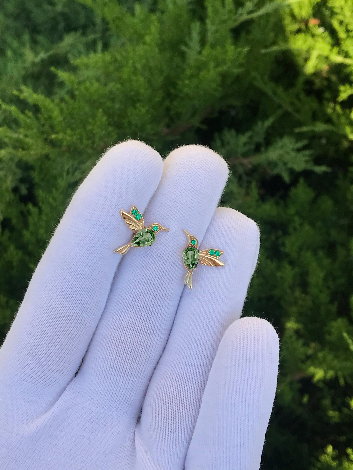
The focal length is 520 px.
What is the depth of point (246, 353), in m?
0.132
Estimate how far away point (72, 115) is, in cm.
17.9
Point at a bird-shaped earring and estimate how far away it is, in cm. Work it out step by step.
Position in the image: (198, 256)
Edge pixels: (187, 285), (198, 241)
Apparent size = sqrt((198 - 187)^2 + (285 - 241)^2) = 45 px
Real size ≈ 1.3 cm
Depth = focal length * real size / apparent size = 520 * 1.3 / 45 = 15.0 cm
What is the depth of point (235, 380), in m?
0.131
